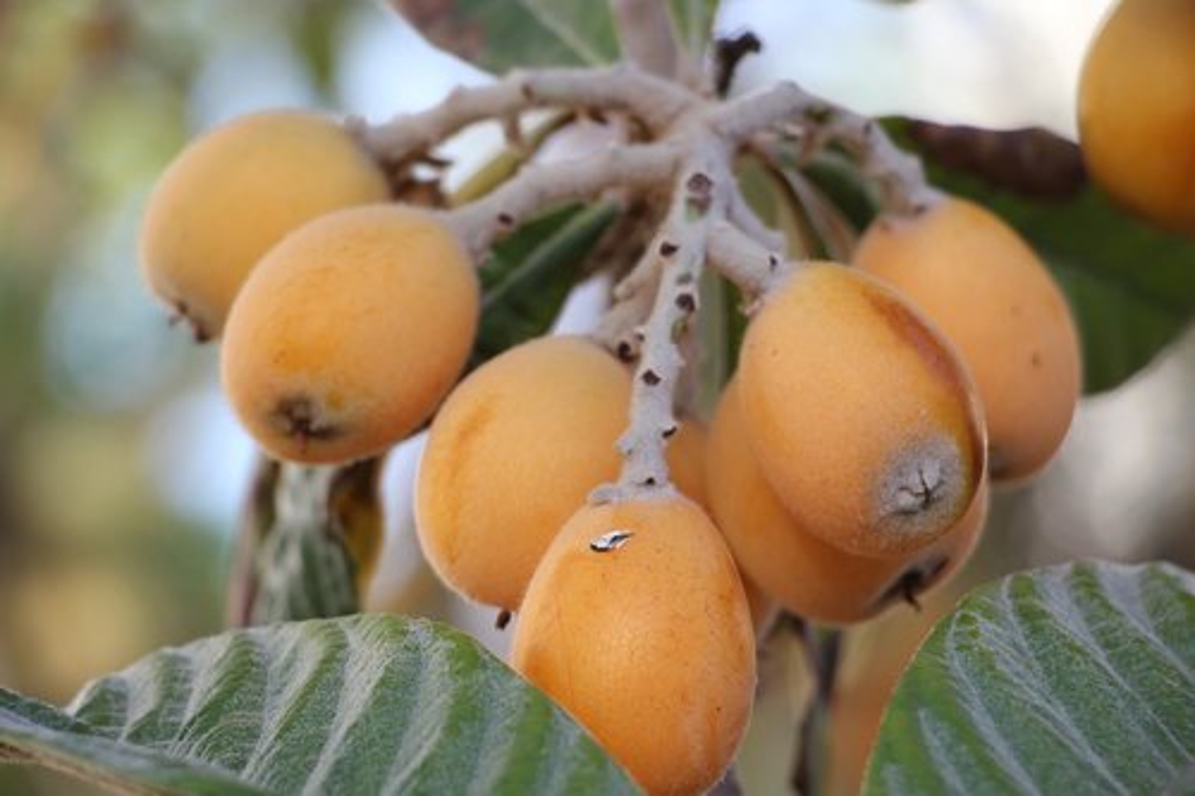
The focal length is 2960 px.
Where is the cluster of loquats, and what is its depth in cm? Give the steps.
Location: (608, 407)
Edge pixels: (142, 249), (1031, 472)
Size in pixels = √((1031 - 142)² + (472 - 249)²) = 917 px
Real size ≈ 14.8 cm
Depth = focal length · real size / size in pixels = 2960 · 14.8 / 917 = 47.8 cm
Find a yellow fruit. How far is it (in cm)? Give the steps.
Location: (644, 639)
Edge pixels: (598, 507), (696, 792)
Size in pixels = √((696 - 598)² + (792 - 507)²) = 301 px
Real size ≈ 4.3 cm
Depth = focal length · real size / size in pixels = 2960 · 4.3 / 301 = 42.3 cm
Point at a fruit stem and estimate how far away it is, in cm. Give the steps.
Location: (529, 96)
Edge pixels: (357, 132), (696, 96)
Size in pixels = √((696 - 357)² + (132 - 96)²) = 341 px
Real size ≈ 6.1 cm
Depth = focal length · real size / size in pixels = 2960 · 6.1 / 341 = 53.0 cm
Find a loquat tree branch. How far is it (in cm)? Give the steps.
Location: (670, 314)
Edge pixels: (632, 496), (708, 137)
Size in pixels = √((708 - 632)² + (496 - 137)²) = 367 px
Real size ≈ 5.8 cm
Depth = focal length · real size / size in pixels = 2960 · 5.8 / 367 = 46.8 cm
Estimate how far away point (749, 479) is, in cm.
47.8
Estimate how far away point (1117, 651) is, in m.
0.450
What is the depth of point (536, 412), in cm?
46.6
